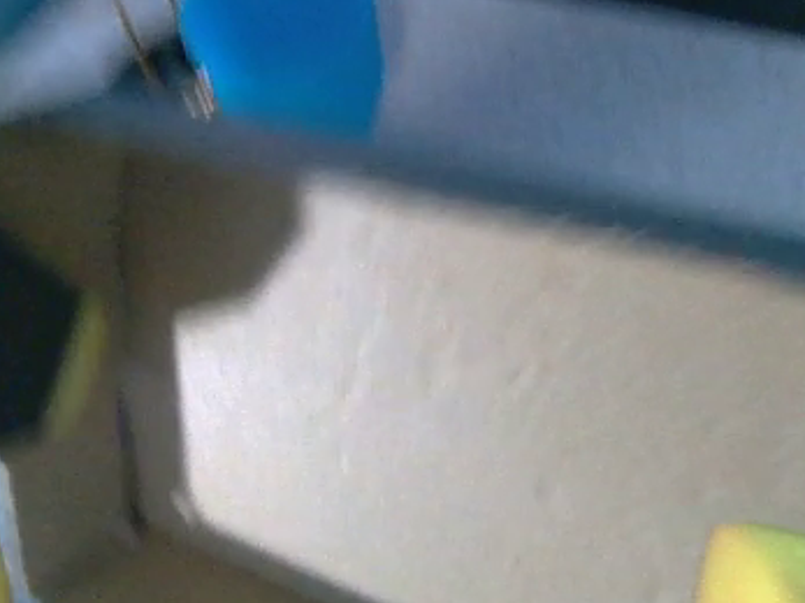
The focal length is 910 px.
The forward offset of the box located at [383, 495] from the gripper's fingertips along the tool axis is 11.0 centimeters.
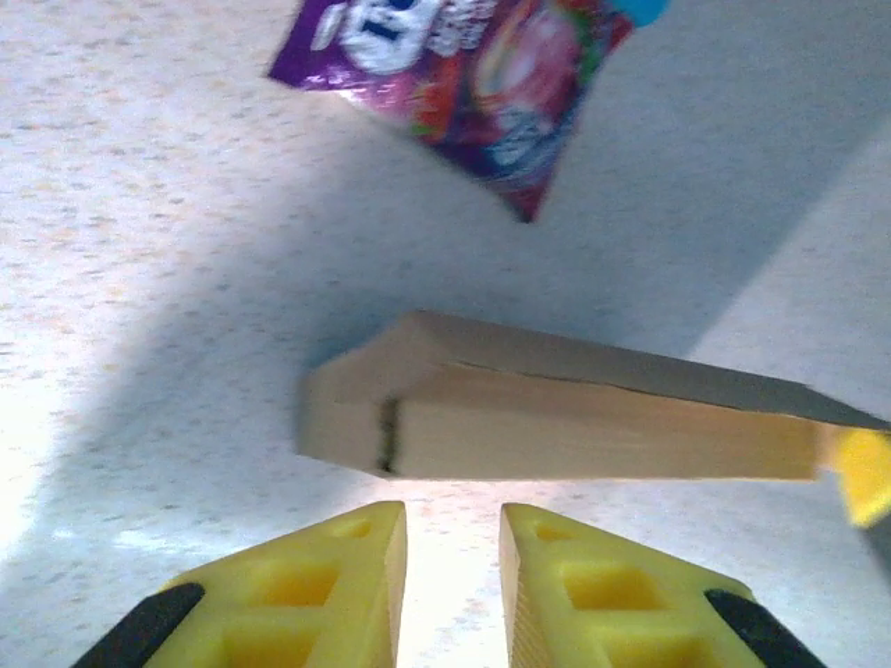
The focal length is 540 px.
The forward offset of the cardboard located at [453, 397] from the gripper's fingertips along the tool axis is 6.5 centimeters.
